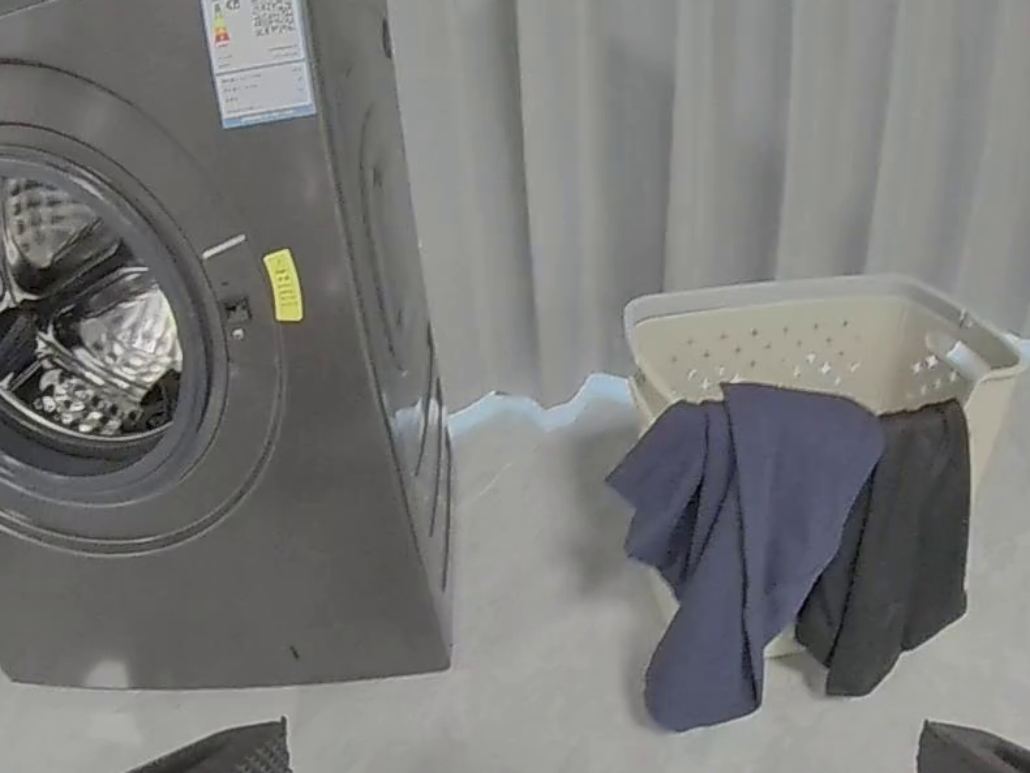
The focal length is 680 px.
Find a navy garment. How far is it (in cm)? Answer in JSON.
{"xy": [745, 485], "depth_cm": 52.3}
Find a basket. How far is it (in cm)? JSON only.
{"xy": [892, 346], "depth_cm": 80.4}
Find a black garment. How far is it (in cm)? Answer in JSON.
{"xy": [892, 582], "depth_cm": 58.9}
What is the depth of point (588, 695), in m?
0.708
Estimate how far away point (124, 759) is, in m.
0.613
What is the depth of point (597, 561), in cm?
88.9
